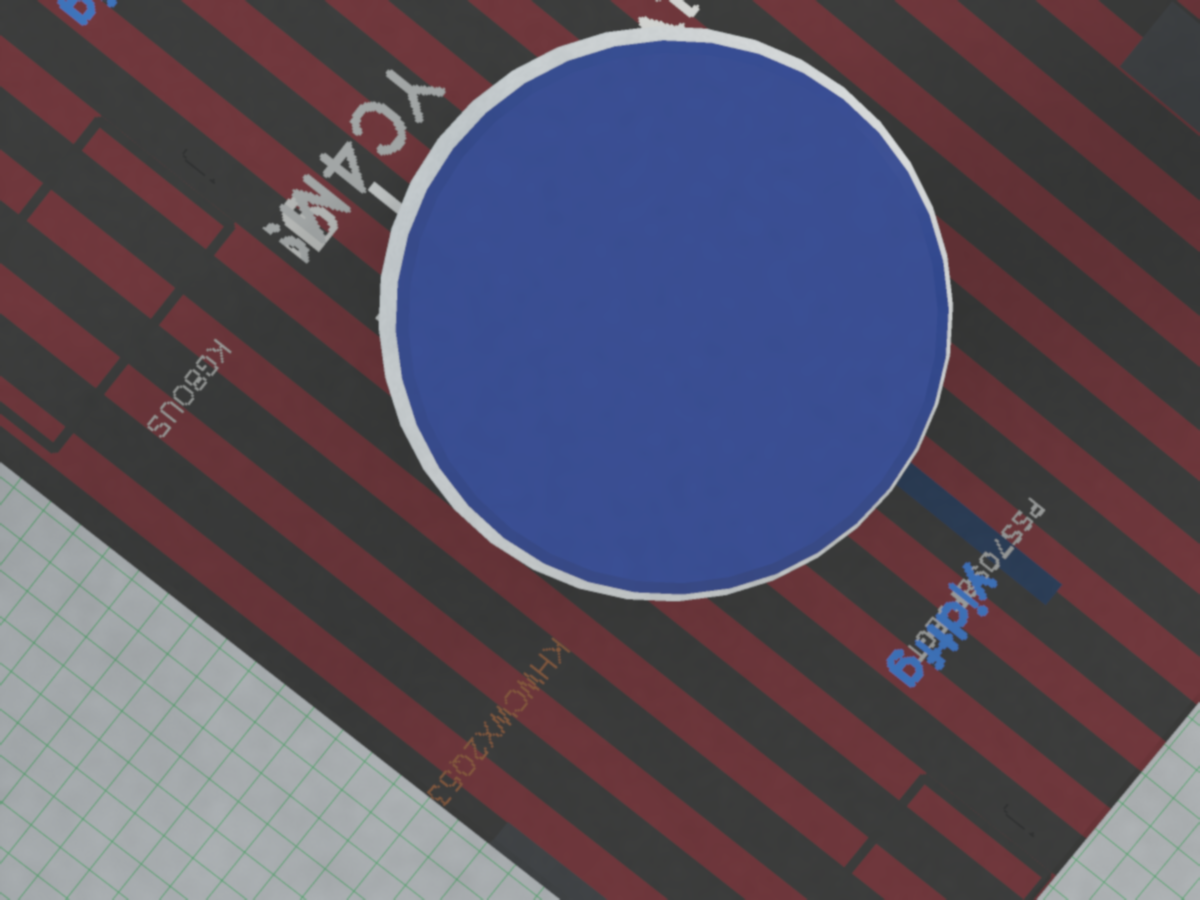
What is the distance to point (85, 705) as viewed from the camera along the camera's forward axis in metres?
1.163

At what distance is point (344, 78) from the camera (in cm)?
49.7

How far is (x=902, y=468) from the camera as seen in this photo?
369 millimetres

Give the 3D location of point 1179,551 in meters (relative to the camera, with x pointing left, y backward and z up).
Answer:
(-0.118, -0.509, -0.021)

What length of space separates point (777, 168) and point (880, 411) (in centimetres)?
3.9

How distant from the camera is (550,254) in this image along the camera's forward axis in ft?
1.193

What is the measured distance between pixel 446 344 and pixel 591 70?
45mm

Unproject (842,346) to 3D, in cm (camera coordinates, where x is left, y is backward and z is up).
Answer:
(-3.5, -36.6, 1.5)

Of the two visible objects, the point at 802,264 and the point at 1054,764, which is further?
the point at 1054,764

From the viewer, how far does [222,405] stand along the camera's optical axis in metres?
0.502

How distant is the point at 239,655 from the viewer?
1.163 metres

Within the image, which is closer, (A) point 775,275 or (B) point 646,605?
(A) point 775,275

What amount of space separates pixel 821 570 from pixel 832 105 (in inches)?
6.41

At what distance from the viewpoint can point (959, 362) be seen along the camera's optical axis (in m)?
0.505

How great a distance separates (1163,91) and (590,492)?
7.60 inches

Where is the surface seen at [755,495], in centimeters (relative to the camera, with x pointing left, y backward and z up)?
(-2.3, -36.7, -0.7)

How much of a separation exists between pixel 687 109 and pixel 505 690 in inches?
7.02

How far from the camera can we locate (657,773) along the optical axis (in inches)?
20.07

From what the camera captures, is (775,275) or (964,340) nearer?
(775,275)

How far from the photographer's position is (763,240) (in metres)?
0.364
